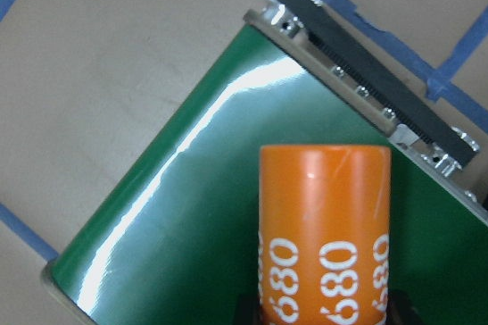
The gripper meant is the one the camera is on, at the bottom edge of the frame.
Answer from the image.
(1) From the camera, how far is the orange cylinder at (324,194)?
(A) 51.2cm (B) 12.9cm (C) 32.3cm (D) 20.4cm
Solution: (B)
